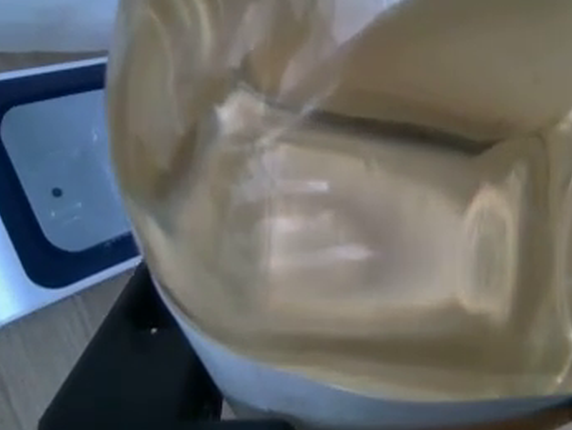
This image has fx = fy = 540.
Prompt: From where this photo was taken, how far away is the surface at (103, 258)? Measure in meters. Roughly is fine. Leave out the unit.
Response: 0.23

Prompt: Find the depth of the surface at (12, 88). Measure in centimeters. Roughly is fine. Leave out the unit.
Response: 23

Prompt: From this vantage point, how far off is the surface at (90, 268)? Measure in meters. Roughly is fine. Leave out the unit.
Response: 0.23

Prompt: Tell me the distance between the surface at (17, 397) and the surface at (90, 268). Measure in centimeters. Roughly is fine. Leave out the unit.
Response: 8

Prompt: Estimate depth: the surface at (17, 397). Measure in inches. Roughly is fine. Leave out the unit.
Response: 10

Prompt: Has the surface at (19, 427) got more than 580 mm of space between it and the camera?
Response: Nope

